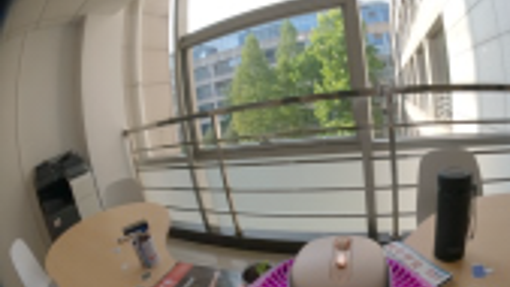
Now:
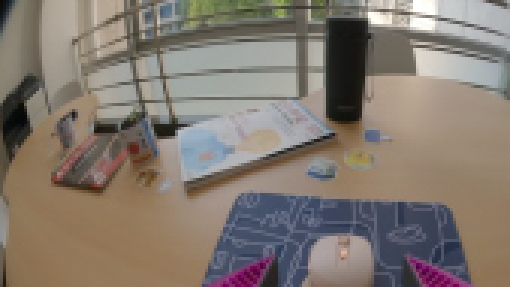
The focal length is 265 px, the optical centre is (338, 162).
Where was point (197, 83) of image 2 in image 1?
[264, 199]
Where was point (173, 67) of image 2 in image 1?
[238, 182]
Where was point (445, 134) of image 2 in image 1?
out of view
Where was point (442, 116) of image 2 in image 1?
out of view
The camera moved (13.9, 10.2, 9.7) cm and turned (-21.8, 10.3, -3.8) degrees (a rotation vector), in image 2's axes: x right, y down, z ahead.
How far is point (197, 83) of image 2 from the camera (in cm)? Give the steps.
Match in image 1: (264, 199)
Lens distortion: too large to triangulate
Depth ≈ 174.4 cm
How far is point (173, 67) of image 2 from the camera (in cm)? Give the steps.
Match in image 1: (238, 182)
Lens distortion: too large to triangulate
Depth ≈ 166.8 cm
